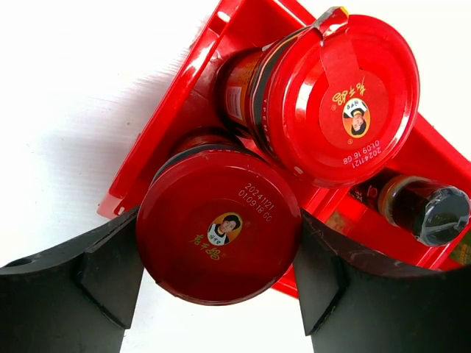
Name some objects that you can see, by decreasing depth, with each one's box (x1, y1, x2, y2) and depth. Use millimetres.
red plastic basket: [98, 0, 471, 297], 185 mm
small dark glass bottle: [350, 169, 470, 246], 177 mm

